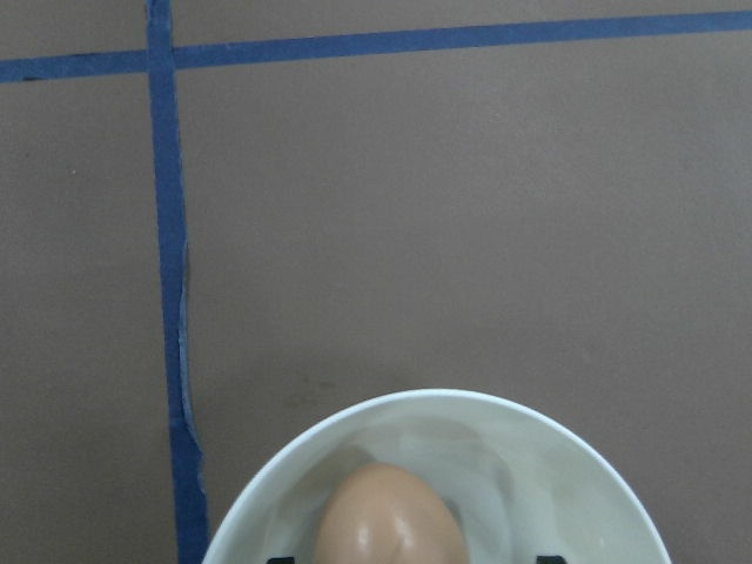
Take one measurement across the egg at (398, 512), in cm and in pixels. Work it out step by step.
Actual span: about 3.8 cm
Endpoints: (323, 512), (452, 512)
Apparent span = 452 - 323 = 129 px
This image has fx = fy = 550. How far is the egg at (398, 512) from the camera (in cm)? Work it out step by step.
Distance from the camera = focal length * actual span / apparent span = 550 * 3.8 / 129 = 16.2 cm
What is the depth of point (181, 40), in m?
0.216
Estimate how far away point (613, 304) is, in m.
0.206
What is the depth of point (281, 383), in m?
0.187
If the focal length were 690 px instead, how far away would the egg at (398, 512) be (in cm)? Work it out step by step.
Distance from the camera = focal length * actual span / apparent span = 690 * 3.8 / 129 = 20.3 cm
